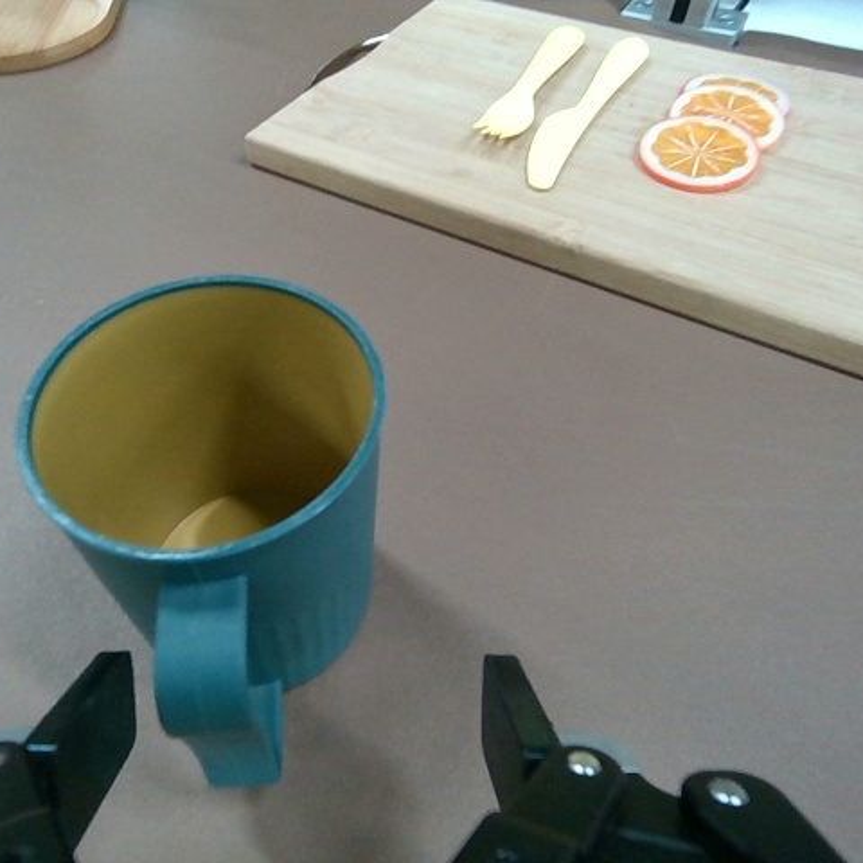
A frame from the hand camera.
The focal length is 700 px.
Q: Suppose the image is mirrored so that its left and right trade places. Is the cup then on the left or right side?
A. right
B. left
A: A.
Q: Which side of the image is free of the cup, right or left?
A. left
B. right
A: B.
